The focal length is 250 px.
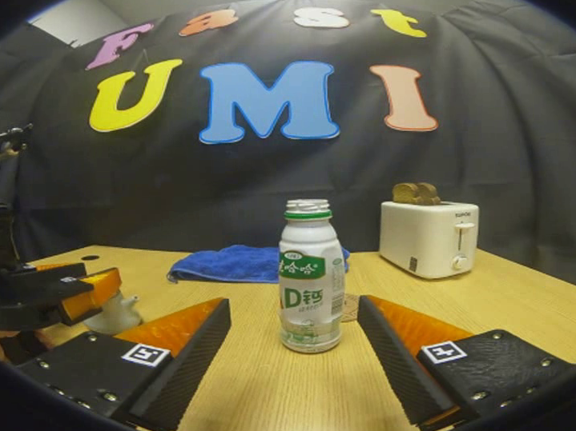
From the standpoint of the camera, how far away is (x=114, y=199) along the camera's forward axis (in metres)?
0.61

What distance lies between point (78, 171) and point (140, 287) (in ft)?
1.87

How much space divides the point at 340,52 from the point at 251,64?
267 millimetres

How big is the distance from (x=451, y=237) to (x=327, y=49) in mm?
645

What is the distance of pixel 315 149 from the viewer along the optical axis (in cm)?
58.5

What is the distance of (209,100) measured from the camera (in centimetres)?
55.4

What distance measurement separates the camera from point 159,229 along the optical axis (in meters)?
0.62

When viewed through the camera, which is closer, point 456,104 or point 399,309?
point 399,309

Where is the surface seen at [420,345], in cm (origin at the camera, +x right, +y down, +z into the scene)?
(6.0, 6.4, 7.9)

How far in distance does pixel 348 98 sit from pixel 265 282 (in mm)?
549

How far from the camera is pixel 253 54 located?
0.53 metres

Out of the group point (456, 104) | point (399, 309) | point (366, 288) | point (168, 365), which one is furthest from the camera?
point (456, 104)

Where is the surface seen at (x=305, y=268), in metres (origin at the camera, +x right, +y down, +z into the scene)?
(0.015, 0.048, 0.193)

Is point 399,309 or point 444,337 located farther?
point 399,309

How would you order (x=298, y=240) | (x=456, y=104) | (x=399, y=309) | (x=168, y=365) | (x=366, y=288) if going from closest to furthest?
(x=168, y=365) < (x=399, y=309) < (x=298, y=240) < (x=366, y=288) < (x=456, y=104)

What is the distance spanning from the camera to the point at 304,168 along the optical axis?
0.59m

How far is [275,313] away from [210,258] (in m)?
0.22

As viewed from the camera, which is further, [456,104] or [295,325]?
[456,104]

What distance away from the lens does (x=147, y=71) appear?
521mm

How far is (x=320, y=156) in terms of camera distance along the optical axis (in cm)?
58.7

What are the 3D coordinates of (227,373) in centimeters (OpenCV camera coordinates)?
(-5.5, 17.1, 17.7)

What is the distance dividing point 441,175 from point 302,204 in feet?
1.95

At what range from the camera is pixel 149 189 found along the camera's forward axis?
60.0 centimetres
